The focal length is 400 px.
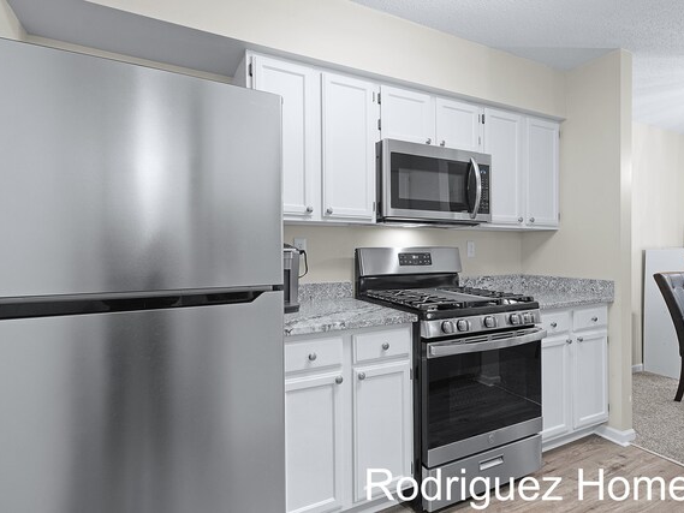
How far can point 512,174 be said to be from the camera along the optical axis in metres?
2.75

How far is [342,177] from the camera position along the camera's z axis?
2.14 metres

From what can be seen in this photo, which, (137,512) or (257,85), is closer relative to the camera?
(137,512)

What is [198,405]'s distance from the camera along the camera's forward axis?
1171 millimetres

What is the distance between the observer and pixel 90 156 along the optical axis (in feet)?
3.39

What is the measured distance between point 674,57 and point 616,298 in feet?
5.43

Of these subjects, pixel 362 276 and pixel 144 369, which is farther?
pixel 362 276

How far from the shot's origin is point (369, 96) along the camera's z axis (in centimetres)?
222

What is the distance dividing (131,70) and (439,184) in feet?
5.60

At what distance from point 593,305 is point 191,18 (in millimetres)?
2752

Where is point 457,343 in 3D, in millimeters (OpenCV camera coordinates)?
(539, 406, 1909)

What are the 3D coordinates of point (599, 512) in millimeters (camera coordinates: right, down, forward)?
(1200, 1196, 1918)

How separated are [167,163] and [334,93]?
4.08 feet

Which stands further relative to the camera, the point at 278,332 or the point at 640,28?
the point at 640,28

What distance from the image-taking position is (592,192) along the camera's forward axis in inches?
109

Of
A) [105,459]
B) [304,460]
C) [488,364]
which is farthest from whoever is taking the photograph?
[488,364]

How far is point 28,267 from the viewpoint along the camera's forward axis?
0.98 meters

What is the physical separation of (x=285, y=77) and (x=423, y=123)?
2.83 feet

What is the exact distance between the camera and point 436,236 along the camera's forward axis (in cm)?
283

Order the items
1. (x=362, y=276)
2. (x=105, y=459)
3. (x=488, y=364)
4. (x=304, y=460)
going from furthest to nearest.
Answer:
1. (x=362, y=276)
2. (x=488, y=364)
3. (x=304, y=460)
4. (x=105, y=459)

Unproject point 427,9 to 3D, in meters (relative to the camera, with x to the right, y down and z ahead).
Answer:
(0.46, -1.33, 2.18)

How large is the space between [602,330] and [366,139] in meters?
1.95

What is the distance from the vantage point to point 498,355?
2093 mm
